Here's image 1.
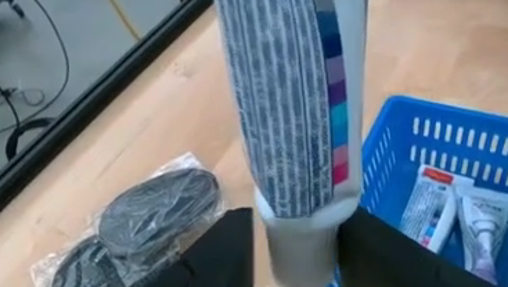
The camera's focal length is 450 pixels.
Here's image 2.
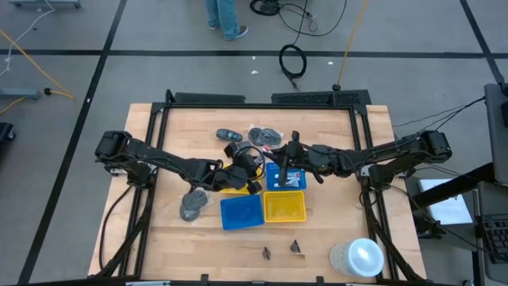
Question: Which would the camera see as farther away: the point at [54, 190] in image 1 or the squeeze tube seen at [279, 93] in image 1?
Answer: point at [54, 190] in image 1

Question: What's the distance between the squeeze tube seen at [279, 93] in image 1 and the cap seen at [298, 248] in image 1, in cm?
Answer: 3.6

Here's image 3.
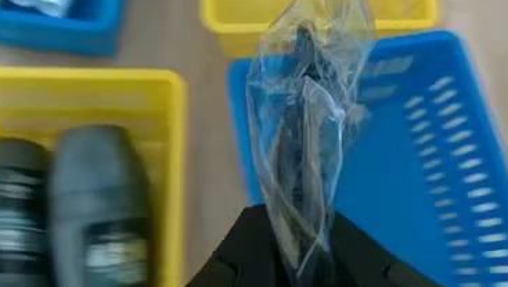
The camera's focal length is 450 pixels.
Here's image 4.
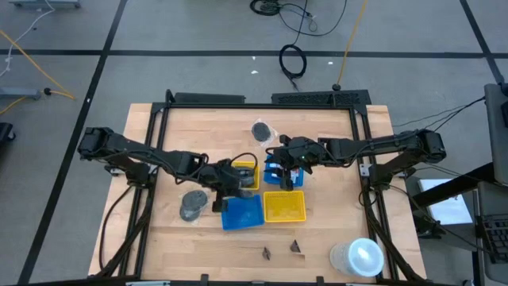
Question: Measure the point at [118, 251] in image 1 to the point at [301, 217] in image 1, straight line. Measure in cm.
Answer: 25.6

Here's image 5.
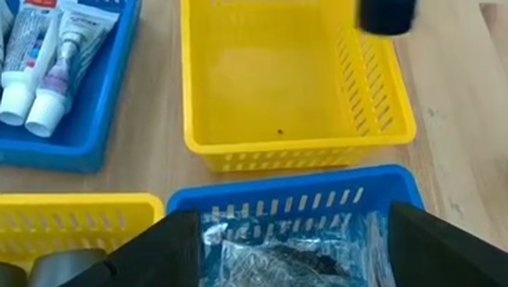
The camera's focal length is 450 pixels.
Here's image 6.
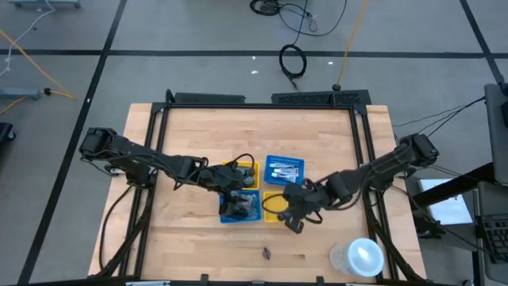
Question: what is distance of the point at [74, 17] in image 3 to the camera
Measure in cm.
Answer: 25.6

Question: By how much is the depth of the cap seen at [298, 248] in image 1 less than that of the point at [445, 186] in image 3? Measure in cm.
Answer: 13.7

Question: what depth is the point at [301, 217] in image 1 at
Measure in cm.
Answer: 9.0

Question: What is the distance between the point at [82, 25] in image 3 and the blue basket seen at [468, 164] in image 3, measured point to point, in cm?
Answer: 18.9

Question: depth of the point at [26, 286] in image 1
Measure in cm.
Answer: 33.9

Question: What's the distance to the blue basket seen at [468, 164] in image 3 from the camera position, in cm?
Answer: 21.4

